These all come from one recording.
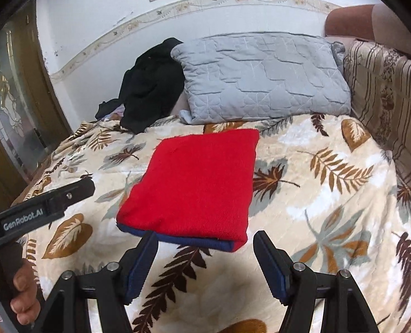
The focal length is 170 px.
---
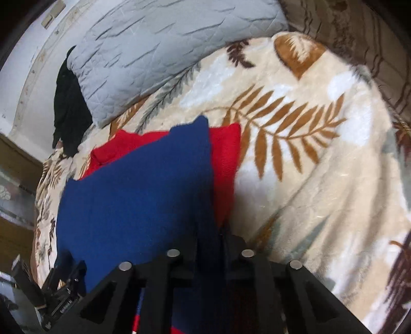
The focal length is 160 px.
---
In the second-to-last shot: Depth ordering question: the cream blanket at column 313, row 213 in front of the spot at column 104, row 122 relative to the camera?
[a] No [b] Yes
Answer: [b]
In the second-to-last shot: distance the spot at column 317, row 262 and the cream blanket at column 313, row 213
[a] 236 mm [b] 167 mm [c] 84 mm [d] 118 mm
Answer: [c]
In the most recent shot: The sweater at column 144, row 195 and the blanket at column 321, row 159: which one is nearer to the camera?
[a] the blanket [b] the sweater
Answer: [a]
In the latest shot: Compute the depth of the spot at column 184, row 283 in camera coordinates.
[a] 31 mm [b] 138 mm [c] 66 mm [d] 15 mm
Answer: [c]
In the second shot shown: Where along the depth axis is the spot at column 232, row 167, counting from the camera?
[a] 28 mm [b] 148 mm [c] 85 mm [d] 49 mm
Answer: [b]
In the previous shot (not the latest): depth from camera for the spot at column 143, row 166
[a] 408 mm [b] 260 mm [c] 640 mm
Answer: [a]
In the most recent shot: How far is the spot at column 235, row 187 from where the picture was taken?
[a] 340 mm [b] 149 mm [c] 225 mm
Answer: [b]
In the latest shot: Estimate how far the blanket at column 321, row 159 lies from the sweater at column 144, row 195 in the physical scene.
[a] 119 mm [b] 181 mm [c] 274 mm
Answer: [b]
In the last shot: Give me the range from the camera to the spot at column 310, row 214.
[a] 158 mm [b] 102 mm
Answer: [b]
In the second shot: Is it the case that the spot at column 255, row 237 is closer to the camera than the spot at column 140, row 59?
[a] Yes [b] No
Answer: [a]
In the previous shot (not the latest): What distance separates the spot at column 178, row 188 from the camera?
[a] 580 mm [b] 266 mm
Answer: [b]
